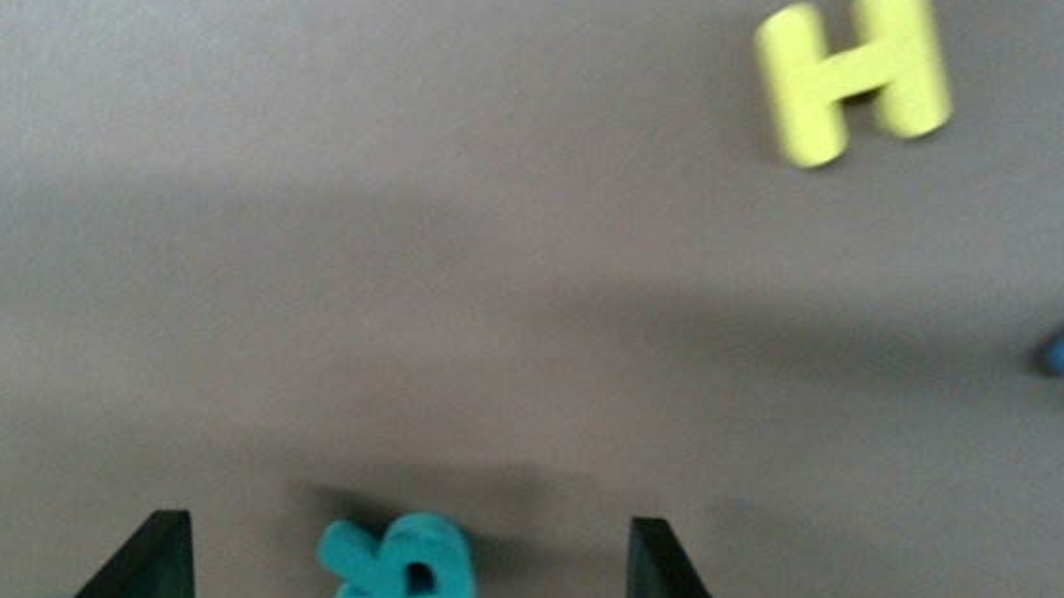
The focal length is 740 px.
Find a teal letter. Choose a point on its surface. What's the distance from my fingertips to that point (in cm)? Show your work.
Where the fingertips would meet: at (412, 553), depth ≈ 16.4 cm
Teal letter: at (400, 572), depth ≈ 17.2 cm
Ahead = object depth − fingertip depth = 17.2 − 16.4 = 0.8 cm
Right of the fingertips ≈ -0.3 cm
Down from the fingertips ≈ 0.7 cm
Straight-line distance = √(ahead² + right² + down²) = √(0.8² + (-0.3)² + 0.7²) = 1.1 cm
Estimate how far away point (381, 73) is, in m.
0.16
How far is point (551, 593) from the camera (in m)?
0.18
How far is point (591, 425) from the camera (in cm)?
17.0
